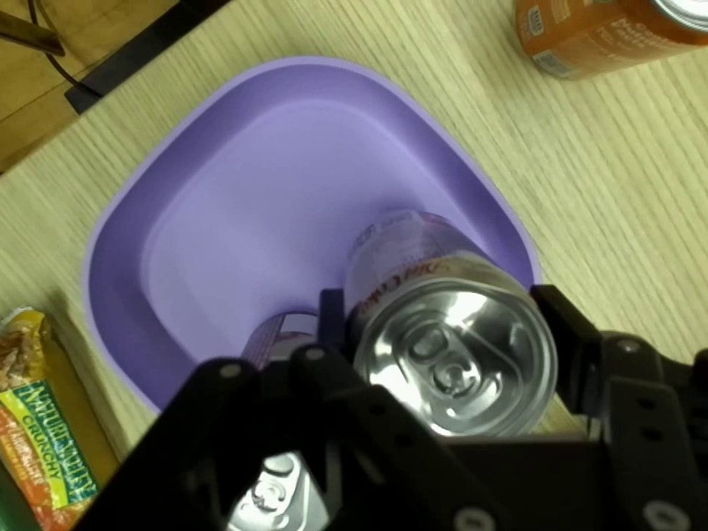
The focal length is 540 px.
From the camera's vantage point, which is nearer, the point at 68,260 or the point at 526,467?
the point at 526,467

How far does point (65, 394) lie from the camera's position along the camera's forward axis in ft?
0.869

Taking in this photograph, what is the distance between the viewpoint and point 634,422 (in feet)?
0.292

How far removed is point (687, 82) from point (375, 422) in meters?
0.247

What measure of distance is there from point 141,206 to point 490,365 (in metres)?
0.176

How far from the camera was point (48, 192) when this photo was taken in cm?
26.0

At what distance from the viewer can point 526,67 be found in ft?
0.819

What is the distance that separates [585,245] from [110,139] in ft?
0.775

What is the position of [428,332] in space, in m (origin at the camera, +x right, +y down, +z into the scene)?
(0.020, 0.018, 0.147)

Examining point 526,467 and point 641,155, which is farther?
point 641,155

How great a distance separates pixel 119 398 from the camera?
28.4 centimetres

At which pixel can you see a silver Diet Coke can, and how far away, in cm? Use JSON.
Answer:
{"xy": [452, 368], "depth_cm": 14.8}

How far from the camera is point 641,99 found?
253mm

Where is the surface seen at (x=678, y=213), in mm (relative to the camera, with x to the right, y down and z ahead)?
(157, -25, 265)

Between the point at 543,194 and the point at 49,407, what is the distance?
0.857ft

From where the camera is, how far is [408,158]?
0.837 feet

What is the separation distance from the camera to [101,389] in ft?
0.929

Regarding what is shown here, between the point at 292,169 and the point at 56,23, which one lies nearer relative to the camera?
the point at 292,169
